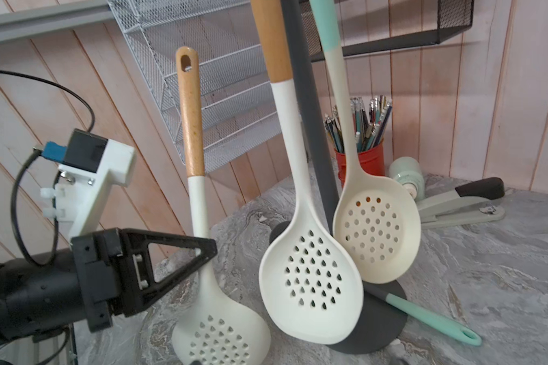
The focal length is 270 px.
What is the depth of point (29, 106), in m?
0.482
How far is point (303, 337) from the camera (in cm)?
27.9
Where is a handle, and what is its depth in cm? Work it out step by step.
Position in the image: (186, 59)
Edges: (186, 47), (195, 175)
Apparent size = √((195 − 186)² + (175 − 47)²) = 128 px
Actual size ≈ 12.2 cm
Distance from the camera = focal length × actual size ÷ apparent size = 270 × 12.2 ÷ 128 = 25.7 cm
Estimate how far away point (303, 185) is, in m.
0.241
